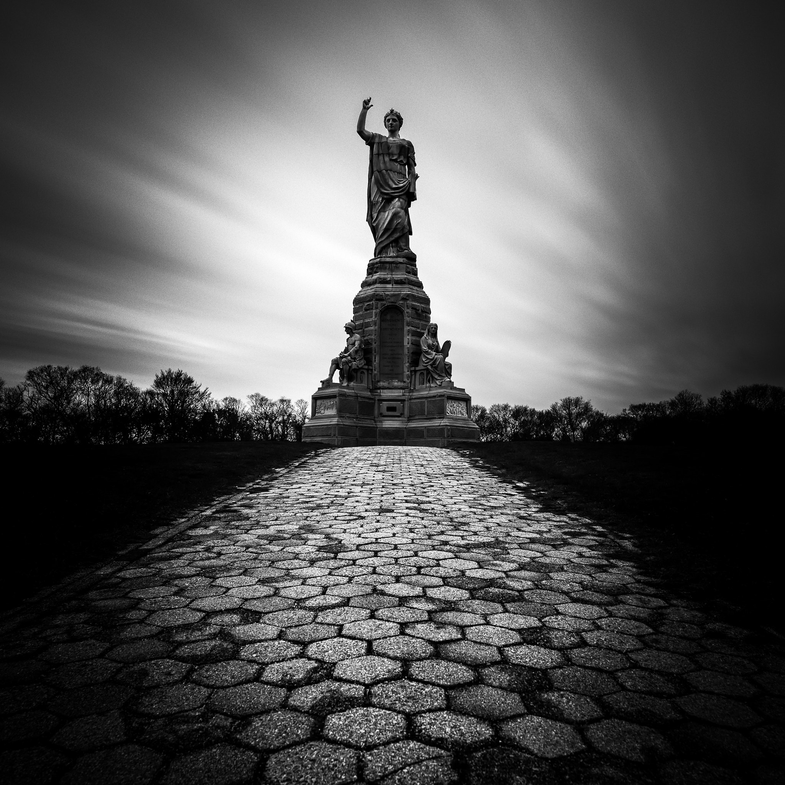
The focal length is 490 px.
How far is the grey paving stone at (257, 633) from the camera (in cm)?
352.9
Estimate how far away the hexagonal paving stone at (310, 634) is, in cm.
351.8
